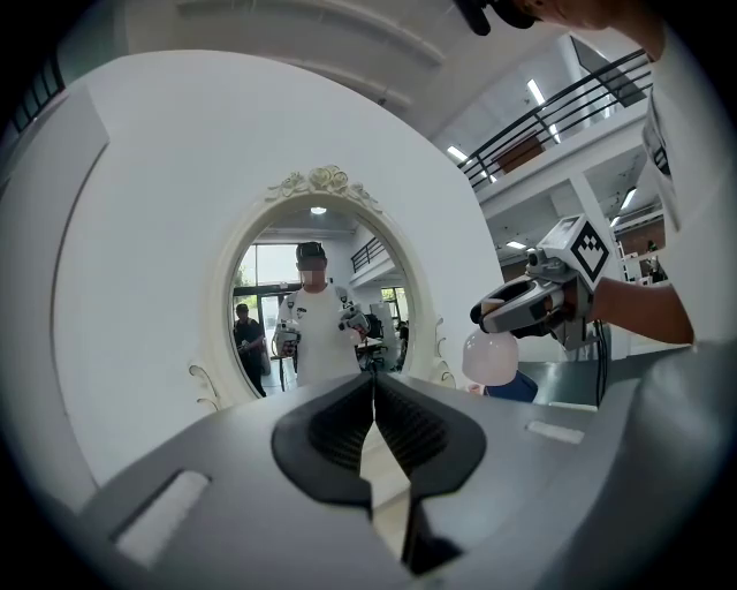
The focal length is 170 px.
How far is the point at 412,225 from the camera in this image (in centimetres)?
53.3

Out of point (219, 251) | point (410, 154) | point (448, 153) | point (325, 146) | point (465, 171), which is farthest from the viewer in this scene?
point (448, 153)

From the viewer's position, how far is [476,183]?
272.0 cm

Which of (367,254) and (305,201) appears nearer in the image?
(305,201)

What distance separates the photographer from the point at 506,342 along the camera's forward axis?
17.2cm

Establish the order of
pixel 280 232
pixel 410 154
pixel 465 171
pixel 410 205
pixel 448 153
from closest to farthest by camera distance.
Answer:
pixel 280 232, pixel 410 205, pixel 410 154, pixel 465 171, pixel 448 153

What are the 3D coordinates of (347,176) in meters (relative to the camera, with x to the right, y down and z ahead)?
(-0.064, -0.304, 0.404)

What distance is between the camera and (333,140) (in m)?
0.447

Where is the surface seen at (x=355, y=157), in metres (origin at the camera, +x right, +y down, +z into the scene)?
(-0.053, -0.433, 0.472)

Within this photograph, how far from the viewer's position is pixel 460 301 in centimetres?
59.4

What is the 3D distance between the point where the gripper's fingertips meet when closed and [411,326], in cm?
39.4

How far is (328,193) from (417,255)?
300 millimetres

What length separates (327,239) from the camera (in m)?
0.423

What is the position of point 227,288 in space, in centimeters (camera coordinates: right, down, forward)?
(-26.9, -0.8, 27.0)

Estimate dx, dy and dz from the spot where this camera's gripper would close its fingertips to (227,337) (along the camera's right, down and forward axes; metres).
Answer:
(-0.268, 0.027, 0.145)

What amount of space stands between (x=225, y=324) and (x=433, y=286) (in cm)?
53.5

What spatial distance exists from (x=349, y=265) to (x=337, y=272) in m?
0.037

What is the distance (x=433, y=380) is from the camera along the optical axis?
459 millimetres

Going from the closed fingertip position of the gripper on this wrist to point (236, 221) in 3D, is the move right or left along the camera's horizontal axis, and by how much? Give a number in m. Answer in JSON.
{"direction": "left", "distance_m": 0.281}

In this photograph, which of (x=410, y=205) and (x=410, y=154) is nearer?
(x=410, y=205)

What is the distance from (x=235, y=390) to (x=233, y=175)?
1.493 feet

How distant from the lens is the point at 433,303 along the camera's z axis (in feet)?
1.661

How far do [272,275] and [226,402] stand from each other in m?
0.267

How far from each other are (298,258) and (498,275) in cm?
104.2

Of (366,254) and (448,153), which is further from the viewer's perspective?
(448,153)

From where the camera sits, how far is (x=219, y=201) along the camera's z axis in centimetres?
27.5

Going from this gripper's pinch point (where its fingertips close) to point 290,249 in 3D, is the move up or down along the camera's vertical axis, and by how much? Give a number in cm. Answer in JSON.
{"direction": "up", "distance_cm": 15.4}
